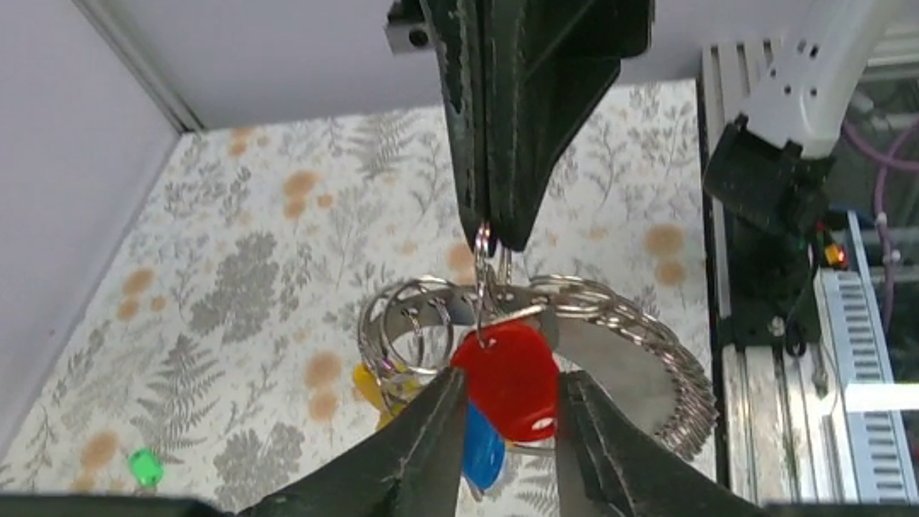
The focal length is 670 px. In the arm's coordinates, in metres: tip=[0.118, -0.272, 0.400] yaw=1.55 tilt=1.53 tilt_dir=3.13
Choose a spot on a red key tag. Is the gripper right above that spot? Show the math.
Red key tag: pixel (515, 377)
Going straight down, the gripper lands at: (512, 398)
Error right in the picture ≈ 0.001 m
Error up in the picture ≈ 0.004 m
Picture right, in the arm's axes = (cos(yaw), sin(yaw)) = (cos(1.55), sin(1.55)) = (0.021, 1.000)
Picture up, in the arm's axes = (-sin(yaw), cos(yaw)) = (-1.000, 0.021)
Move = error right · picture right + error up · picture up = 0.001 · (0.021, 1.000) + 0.004 · (-1.000, 0.021) = (-0.004, 0.001) m
Target = tip + move = (0.118, -0.272) + (-0.004, 0.001) = (0.114, -0.271) m
Distance to move = √((-0.004)² + 0.001²) = 0.004 m
Lined up (within 0.02 m)? 0.004 < 0.02, so yes
